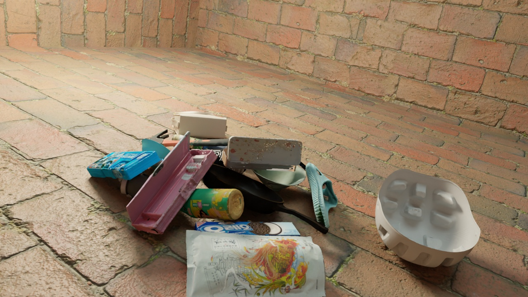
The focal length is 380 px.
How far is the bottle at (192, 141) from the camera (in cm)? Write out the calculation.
Endpoints: (171, 139), (203, 146)
True size: about 11.1 cm
Size in pixels = sqrt((203 - 171)^2 + (146 - 139)^2) = 33 px
Depth = focal length * true size / size in pixels = 380 * 11.1 / 33 = 127.8 cm
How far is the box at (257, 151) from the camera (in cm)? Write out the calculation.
Endpoints: (222, 151), (301, 156)
True size: about 22.4 cm
Size in pixels = sqrt((301 - 222)^2 + (156 - 151)^2) = 79 px
Depth = focal length * true size / size in pixels = 380 * 22.4 / 79 = 107.7 cm
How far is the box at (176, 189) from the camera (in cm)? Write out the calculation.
Endpoints: (199, 149), (138, 230)
True size: about 22.5 cm
Size in pixels = sqrt((199 - 138)^2 + (230 - 149)^2) = 101 px
Depth = focal length * true size / size in pixels = 380 * 22.5 / 101 = 84.7 cm
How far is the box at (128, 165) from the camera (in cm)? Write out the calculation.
Endpoints: (87, 166), (154, 164)
True size: about 17.1 cm
Size in pixels = sqrt((154 - 87)^2 + (166 - 164)^2) = 67 px
Depth = focal length * true size / size in pixels = 380 * 17.1 / 67 = 97.0 cm
